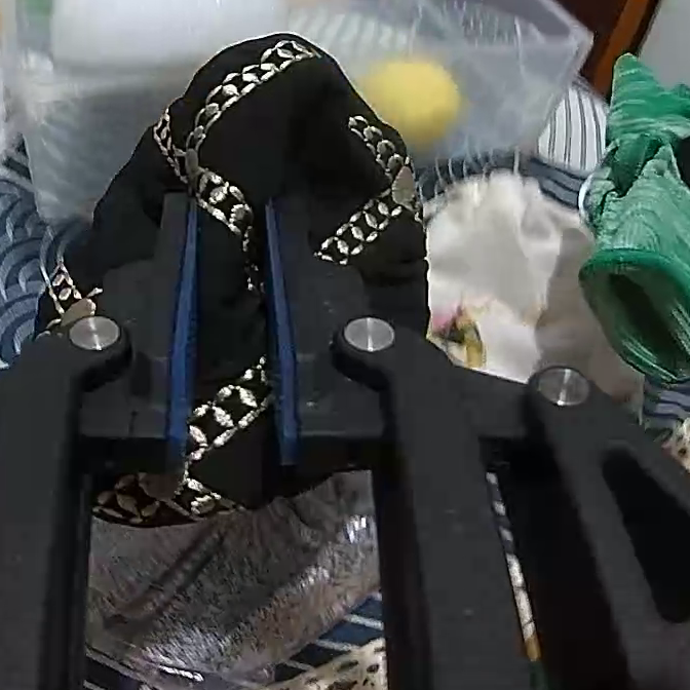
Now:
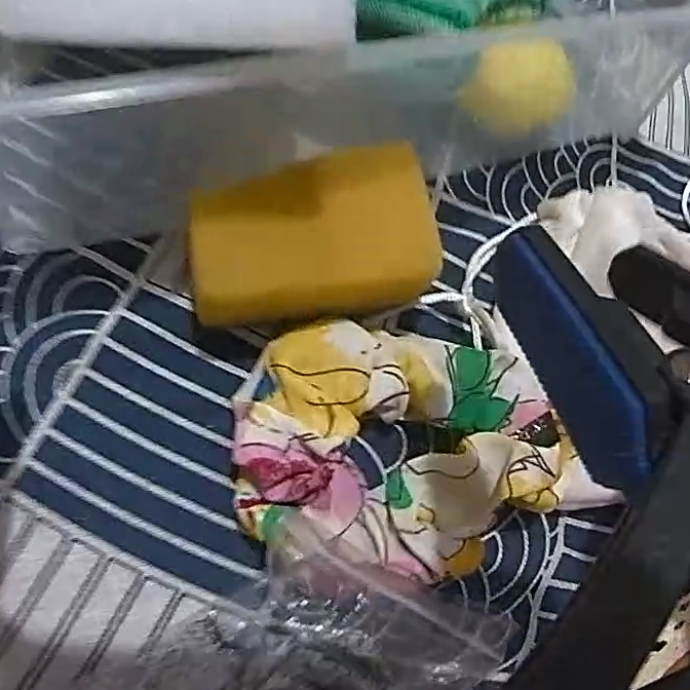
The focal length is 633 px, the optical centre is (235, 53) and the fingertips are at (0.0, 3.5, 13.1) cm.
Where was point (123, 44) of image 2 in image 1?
[136, 58]
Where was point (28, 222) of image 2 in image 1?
[53, 198]
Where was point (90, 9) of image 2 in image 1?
[116, 41]
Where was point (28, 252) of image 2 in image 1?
[54, 219]
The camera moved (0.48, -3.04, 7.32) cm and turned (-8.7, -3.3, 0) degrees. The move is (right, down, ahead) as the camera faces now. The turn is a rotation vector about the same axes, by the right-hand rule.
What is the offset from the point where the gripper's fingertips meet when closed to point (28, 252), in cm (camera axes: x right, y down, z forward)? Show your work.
Match in image 1: (54, 219)
Lens distortion: large, but it mostly cancels out here
Corrected for the turn = (54, 219) rotated by (8.7, 3.3, 0) degrees = (97, 118)
Shift in y = 118 - 252 = -134 px
Pixels from centre = 118 - 53 = 65 px
Depth = (focal length · move down - pixels from centre · move ahead) / shift = (633 · (-3.04) - 65 · 7.32) / (-134) = (-1924.32 - 475.8) / (-134) = -2400.12 / (-134) = 17.9 cm
Right of the camera ≈ -6.3 cm
Down from the camera ≈ 6.0 cm
From the fingertips = (right, down, depth) - fingertips = (-6.3, 6.0, 17.9) - (0.0, 3.5, 13.1) = (-6.3, 2.5, 4.8) cm
Between the fingers? no
